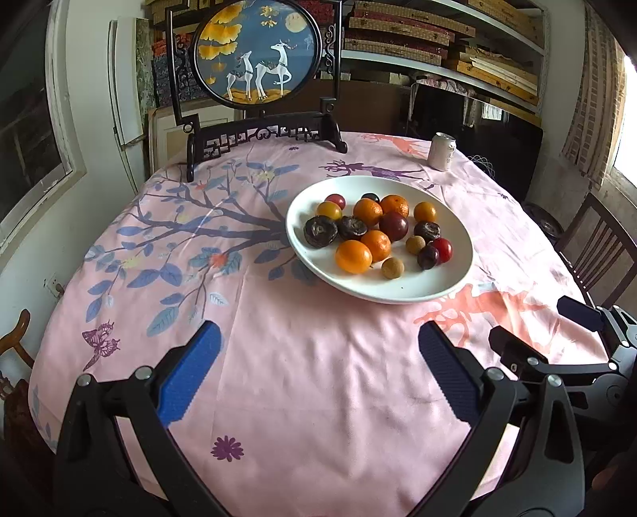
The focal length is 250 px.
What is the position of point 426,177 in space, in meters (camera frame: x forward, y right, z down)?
(0.492, 0.242, -0.167)

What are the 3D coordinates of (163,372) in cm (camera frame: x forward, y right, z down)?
(6.6, -5.5, 4.3)

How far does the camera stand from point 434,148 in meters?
0.523

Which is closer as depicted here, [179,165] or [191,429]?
[191,429]

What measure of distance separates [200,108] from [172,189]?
97.3 cm

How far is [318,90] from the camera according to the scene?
3.445 ft

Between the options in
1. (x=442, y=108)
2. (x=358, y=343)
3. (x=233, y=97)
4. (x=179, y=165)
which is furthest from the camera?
(x=442, y=108)

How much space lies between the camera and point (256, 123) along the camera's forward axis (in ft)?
1.682

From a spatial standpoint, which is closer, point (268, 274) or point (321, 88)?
point (268, 274)

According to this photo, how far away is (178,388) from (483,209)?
1.766 feet

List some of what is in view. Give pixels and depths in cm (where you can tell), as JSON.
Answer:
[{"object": "white plate", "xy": [438, 286]}, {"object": "drink can", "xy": [442, 151], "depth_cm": 51.0}, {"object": "framed deer screen", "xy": [259, 52], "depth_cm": 39.7}]

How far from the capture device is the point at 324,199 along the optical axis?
1.223 ft

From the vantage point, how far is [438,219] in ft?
1.151

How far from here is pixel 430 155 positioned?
547 mm

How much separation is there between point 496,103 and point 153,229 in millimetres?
1655

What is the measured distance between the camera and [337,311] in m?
0.250

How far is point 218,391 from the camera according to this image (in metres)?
0.178

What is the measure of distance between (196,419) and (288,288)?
0.562 ft
